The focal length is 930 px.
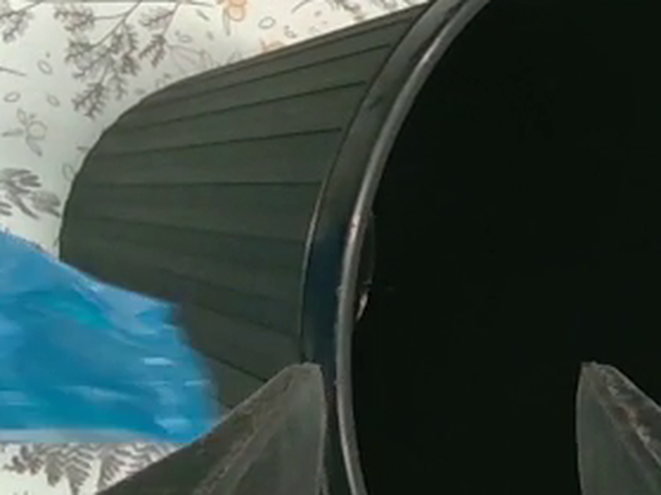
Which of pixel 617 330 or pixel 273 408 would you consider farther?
pixel 617 330

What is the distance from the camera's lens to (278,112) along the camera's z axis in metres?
0.297

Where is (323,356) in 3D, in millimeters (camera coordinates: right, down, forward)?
(-1, 26, 222)

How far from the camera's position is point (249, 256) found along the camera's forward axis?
269 mm

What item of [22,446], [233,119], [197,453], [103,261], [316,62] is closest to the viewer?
[197,453]

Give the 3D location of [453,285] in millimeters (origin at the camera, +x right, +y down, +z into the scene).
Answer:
(63, 19, 474)

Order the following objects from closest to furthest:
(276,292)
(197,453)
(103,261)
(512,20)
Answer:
1. (197,453)
2. (276,292)
3. (512,20)
4. (103,261)

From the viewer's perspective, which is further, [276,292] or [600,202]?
[600,202]

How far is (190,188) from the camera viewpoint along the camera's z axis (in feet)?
1.075

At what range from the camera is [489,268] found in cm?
46.5

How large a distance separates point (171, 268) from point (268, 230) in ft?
0.247

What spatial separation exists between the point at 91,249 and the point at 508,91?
194 millimetres

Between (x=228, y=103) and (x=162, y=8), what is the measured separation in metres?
0.159

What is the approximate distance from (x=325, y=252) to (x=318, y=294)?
0.010m

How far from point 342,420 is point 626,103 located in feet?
0.742

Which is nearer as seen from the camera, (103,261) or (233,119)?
(233,119)

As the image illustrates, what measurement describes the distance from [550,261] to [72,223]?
226 mm

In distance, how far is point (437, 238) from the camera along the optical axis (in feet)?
1.568

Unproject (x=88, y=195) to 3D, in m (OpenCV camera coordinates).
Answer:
(-0.107, -0.023, 0.435)

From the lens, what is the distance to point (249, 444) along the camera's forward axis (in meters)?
0.108

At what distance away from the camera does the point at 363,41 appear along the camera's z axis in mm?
286

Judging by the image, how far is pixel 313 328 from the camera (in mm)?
226

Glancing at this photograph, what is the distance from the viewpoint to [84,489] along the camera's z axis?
1.562ft
